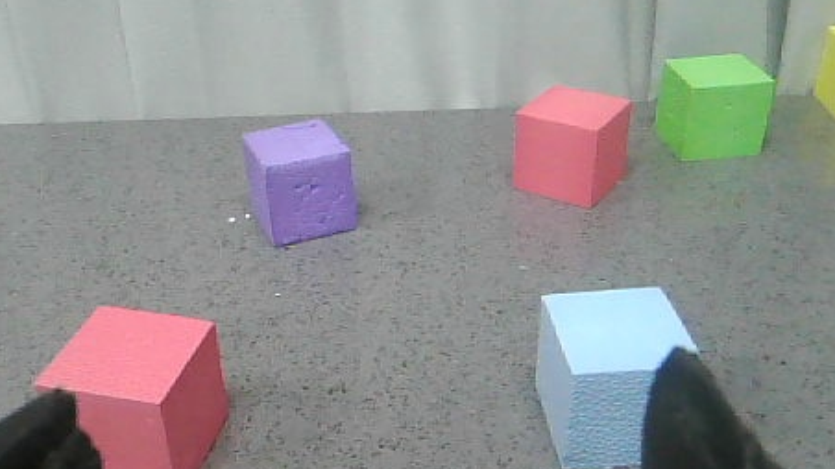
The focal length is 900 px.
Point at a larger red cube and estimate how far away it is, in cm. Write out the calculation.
Pixel: (569, 132)
Edges: (516, 135), (626, 156)
Apparent span = √((626 − 516)² + (156 − 135)²) = 112 px
Actual span ≈ 8.2 cm
Distance = focal length × actual span / apparent span = 900 × 8.2 / 112 = 65.9 cm
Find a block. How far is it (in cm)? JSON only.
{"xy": [143, 372], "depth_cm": 40.0}
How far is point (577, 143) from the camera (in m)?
0.608
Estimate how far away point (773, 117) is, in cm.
74.3
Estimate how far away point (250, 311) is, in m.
0.540
